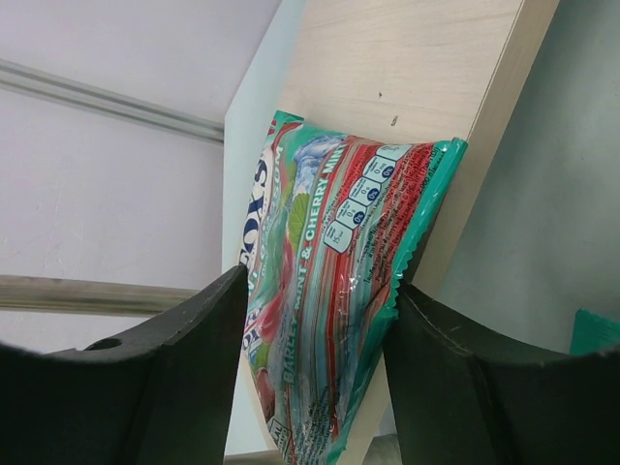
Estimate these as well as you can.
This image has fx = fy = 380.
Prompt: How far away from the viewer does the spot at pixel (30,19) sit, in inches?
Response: Approx. 20.2 inches.

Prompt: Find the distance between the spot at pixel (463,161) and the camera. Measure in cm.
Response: Approx. 13.0 centimeters.

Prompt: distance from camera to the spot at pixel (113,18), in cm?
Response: Approx. 52.2 centimeters.

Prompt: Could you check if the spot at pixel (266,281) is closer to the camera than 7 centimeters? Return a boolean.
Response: False

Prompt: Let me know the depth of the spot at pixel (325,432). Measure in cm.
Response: Approx. 13.8 centimeters.

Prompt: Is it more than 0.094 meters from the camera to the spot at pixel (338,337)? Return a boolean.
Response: True

